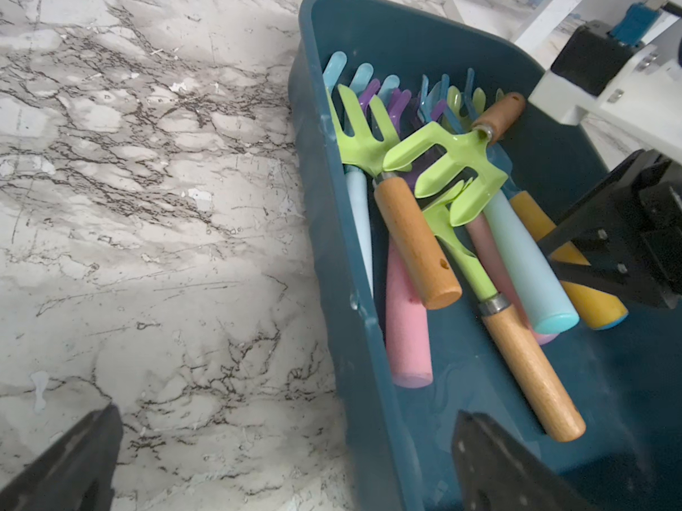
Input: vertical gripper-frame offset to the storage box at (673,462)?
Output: Down: 0.15m.
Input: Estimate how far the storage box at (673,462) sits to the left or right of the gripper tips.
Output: Right: 0.24m.
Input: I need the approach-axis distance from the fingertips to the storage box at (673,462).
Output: 0.08m.
